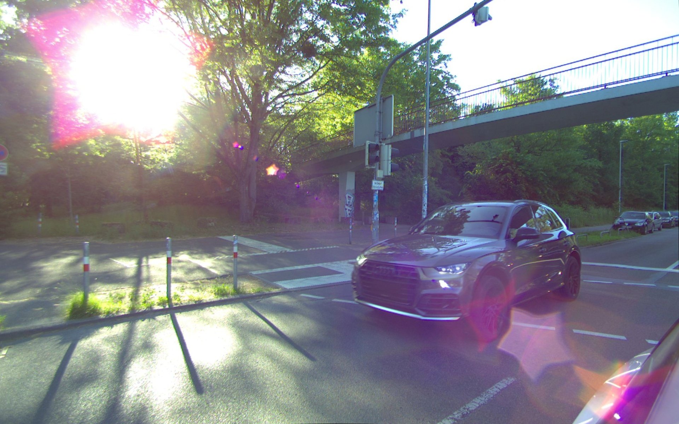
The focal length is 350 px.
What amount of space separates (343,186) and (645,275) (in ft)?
66.2

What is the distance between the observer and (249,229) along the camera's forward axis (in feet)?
55.9

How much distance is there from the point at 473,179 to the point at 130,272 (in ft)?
66.1

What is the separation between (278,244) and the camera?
12356 millimetres

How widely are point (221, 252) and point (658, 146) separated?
5927cm

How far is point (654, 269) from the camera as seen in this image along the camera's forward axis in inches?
342

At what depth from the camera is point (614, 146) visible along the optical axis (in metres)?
44.7

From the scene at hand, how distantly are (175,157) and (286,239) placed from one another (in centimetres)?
1210

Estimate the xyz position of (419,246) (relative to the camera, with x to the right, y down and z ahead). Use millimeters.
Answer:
(1062, 461, 4425)

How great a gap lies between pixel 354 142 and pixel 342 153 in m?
14.7

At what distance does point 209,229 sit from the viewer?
16.9 m

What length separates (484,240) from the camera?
440cm

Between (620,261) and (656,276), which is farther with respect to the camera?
(620,261)

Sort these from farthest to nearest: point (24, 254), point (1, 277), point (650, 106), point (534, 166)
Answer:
point (534, 166), point (650, 106), point (24, 254), point (1, 277)

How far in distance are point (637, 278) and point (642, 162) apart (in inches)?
2082

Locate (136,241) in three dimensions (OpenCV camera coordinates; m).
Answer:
(-6.99, 1.15, 12.36)

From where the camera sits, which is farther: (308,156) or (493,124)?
(308,156)

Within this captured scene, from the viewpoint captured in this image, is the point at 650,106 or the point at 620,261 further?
the point at 650,106

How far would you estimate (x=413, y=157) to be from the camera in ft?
102

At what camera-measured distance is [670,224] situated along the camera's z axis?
98.9ft

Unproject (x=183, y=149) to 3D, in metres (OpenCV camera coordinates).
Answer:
(-9.62, -3.57, 22.24)

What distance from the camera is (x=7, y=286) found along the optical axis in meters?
6.23

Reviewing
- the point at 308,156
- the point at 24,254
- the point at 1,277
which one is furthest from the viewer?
the point at 308,156
